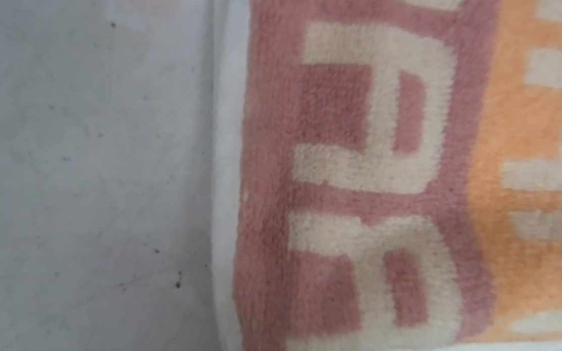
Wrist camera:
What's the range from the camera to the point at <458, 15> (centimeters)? Roughly 8.1 centimeters from the viewpoint.
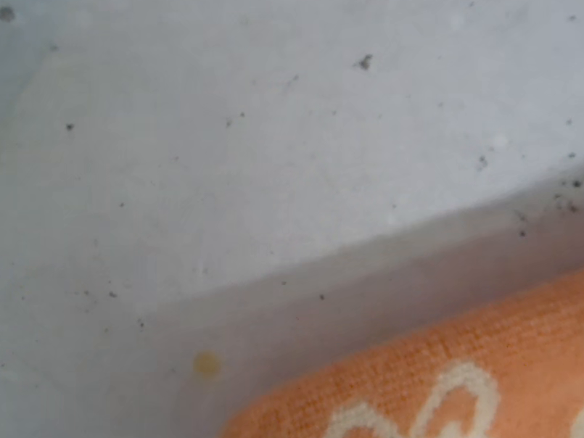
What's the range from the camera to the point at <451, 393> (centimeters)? Roughly 10.4 centimeters from the viewpoint.
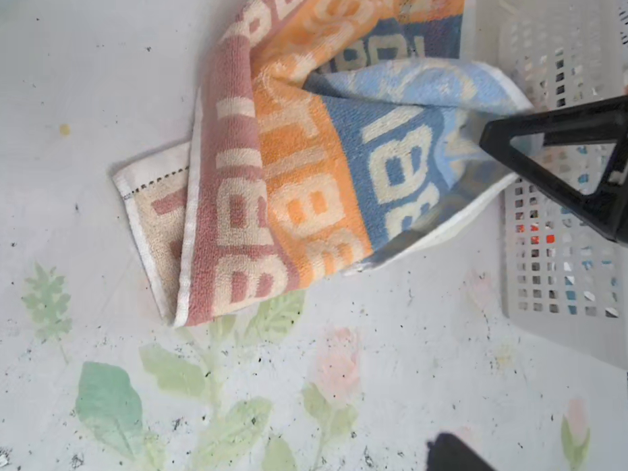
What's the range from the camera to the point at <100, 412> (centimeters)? Roughly 22.0 centimeters from the viewpoint.
